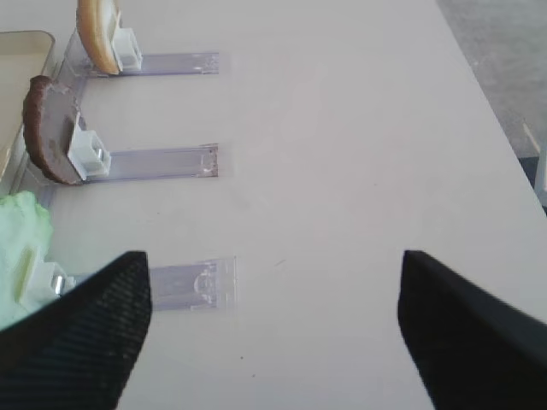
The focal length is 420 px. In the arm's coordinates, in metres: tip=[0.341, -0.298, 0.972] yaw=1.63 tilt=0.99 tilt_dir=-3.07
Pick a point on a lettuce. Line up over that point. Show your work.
Lettuce: at (21, 248)
Going straight down, the gripper lands at: (277, 396)
Error right in the picture ~ -0.173 m
Error up in the picture ~ 0.083 m
Picture right, in the arm's axes = (cos(yaw), sin(yaw)) = (cos(1.63), sin(1.63)) = (-0.059, 0.998)
Picture up, in the arm's axes = (-sin(yaw), cos(yaw)) = (-0.998, -0.059)
Move = error right * picture right + error up * picture up = -0.173 * (-0.059, 0.998) + 0.083 * (-0.998, -0.059) = (-0.073, -0.178) m
Target = tip + move = (0.341, -0.298) + (-0.073, -0.178) = (0.268, -0.476) m
Distance to move = sqrt((-0.073)**2 + (-0.178)**2) = 0.192 m
Lined up already (within 0.02 m)? 0.192 >= 0.02, so no
